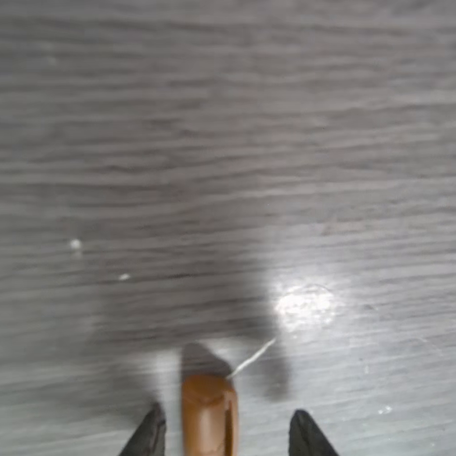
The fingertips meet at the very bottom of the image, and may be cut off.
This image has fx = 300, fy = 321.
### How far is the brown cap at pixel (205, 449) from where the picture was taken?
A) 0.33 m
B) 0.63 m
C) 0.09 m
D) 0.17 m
C

